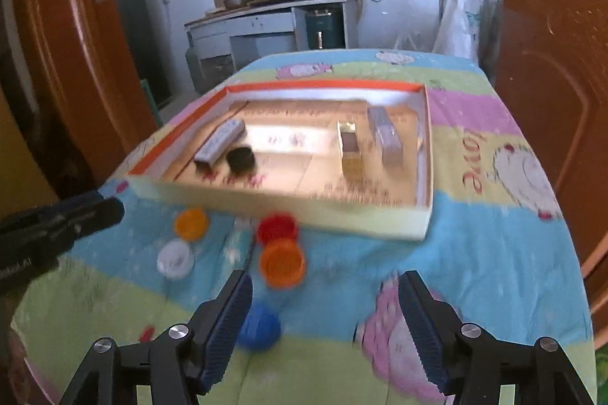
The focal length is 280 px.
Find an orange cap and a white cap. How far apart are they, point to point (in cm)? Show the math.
Orange cap: at (283, 258), depth ≈ 18.1 cm
White cap: at (174, 262), depth ≈ 18.9 cm
Difference in the image plane ≈ 8.9 cm
Depth difference = 18.9 - 18.1 = 0.8 cm
Distance = √(difference in the image plane² + depth difference²) = √(8.9² + 0.8²) = 8.9 cm
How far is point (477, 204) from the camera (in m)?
0.213
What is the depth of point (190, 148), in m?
0.320
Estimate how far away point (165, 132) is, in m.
0.370
